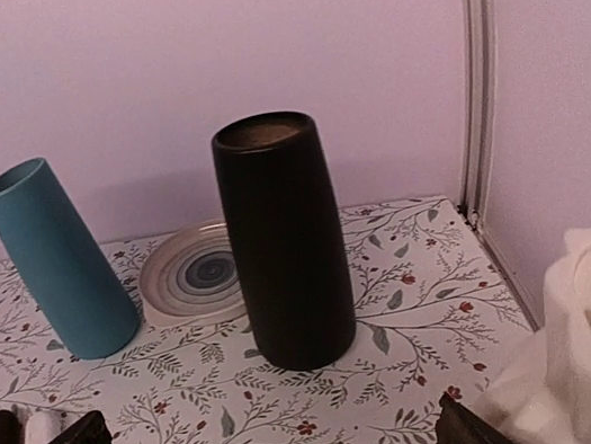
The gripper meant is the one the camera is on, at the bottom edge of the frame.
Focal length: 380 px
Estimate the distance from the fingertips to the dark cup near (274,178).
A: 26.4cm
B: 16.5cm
B
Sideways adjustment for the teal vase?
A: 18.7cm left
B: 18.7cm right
A
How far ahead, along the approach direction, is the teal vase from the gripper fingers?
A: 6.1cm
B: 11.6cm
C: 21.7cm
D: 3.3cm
C
